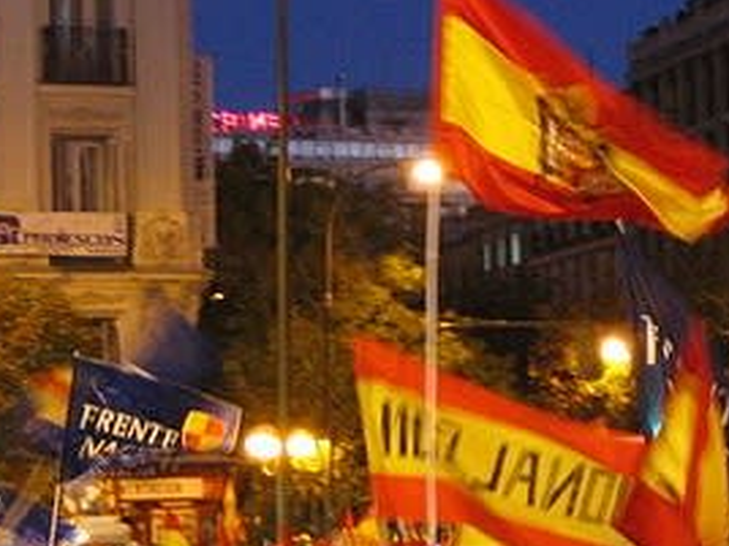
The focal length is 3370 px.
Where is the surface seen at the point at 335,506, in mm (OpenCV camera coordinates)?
(-382, 3115, 44908)

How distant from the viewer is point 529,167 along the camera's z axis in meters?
14.7

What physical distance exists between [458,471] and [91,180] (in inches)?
1379

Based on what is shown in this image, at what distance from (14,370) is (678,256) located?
27.7m

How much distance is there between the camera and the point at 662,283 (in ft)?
48.5

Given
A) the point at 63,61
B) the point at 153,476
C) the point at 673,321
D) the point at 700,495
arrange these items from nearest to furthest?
1. the point at 700,495
2. the point at 673,321
3. the point at 153,476
4. the point at 63,61

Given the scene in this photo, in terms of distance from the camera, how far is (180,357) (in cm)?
2345

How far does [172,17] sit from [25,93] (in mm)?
2414

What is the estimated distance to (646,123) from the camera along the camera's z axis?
14528 millimetres

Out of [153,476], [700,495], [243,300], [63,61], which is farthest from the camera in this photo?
[243,300]

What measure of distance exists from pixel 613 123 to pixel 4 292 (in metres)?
31.8

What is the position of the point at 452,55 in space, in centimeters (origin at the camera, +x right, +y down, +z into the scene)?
(38, -95, 1468)

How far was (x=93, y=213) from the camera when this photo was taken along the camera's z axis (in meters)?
48.1

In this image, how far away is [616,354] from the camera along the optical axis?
171 ft

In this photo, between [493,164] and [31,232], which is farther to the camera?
[31,232]

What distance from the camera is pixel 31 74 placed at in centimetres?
4812

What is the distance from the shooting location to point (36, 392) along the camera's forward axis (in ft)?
85.3

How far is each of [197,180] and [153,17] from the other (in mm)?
3649

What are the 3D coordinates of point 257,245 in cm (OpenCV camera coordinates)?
(-214, -54, 6734)

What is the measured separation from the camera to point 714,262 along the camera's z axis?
6615cm

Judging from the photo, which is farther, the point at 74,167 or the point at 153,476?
the point at 74,167

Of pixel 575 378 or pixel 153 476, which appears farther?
pixel 575 378

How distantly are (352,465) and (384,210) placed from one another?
15.5 m
